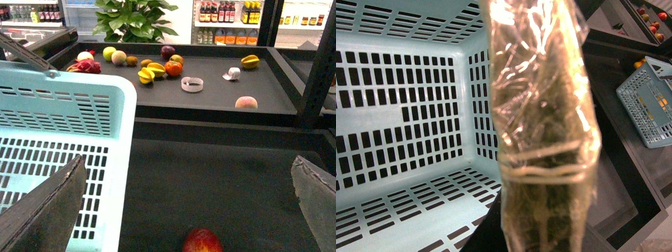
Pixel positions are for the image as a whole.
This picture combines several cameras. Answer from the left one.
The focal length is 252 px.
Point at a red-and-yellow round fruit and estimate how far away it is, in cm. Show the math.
Location: (201, 242)
Opposite edges: (185, 240), (219, 240)
Span in pixels = 219 − 185 = 34 px
Real span ≈ 6.7 cm
Depth = focal length × real span ÷ span in pixels = 252 × 6.7 ÷ 34 = 49.7 cm
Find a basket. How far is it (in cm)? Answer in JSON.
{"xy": [42, 89], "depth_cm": 38.7}
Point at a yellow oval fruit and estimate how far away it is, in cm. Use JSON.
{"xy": [156, 68], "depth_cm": 123.9}
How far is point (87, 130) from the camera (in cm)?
49.3
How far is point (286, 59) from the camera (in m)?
1.444
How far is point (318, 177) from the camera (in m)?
0.085
